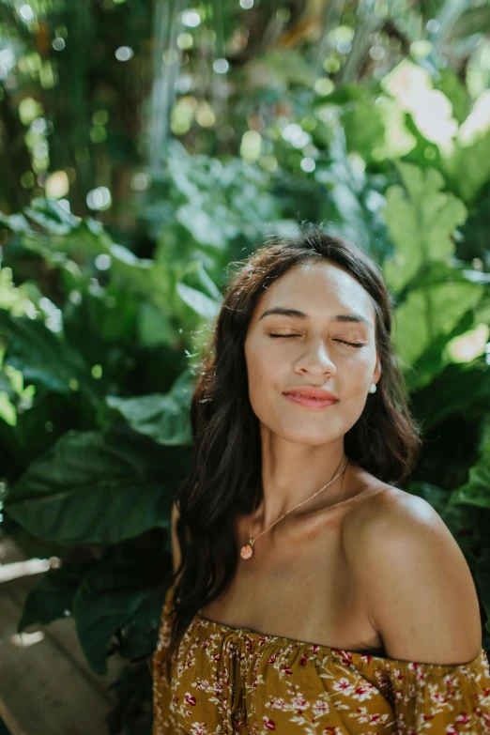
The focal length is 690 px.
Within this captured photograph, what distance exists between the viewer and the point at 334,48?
2900mm

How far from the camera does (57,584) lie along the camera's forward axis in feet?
4.55

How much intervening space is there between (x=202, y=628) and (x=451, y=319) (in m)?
0.73

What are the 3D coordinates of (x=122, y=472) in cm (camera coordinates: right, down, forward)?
(-25, 21, 140)

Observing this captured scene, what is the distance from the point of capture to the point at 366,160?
7.04ft

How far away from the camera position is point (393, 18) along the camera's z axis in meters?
2.61

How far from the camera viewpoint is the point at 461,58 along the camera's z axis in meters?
2.70

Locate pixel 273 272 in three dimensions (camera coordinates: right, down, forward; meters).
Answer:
(0.04, -0.13, 0.96)

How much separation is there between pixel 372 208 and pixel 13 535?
45.5 inches

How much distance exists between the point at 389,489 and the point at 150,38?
2.35 metres

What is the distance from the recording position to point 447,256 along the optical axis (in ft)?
4.63

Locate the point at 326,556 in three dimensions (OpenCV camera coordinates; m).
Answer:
(0.11, 0.25, 0.90)

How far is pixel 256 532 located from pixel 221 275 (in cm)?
100

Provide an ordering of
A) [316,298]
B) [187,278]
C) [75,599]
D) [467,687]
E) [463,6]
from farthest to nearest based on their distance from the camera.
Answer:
[463,6]
[187,278]
[75,599]
[316,298]
[467,687]

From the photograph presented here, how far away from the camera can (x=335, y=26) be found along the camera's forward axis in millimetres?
2594

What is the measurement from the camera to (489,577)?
1025 mm

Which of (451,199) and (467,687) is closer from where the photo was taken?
(467,687)

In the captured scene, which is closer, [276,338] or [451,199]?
[276,338]

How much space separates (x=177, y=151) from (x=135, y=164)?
0.61 metres

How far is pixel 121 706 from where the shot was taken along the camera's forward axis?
1359 millimetres

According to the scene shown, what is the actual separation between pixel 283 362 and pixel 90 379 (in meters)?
0.94

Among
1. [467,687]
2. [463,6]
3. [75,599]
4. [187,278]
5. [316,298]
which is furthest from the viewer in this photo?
[463,6]

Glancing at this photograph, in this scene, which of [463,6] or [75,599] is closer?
[75,599]
